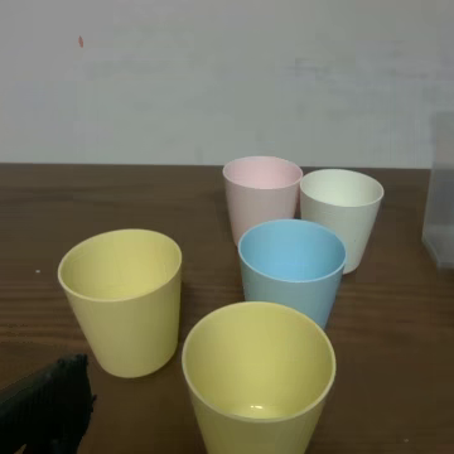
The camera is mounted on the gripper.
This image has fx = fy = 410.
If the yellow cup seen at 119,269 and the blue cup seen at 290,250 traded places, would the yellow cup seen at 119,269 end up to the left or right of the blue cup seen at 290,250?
Right.

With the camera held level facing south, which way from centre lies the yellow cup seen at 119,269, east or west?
East.

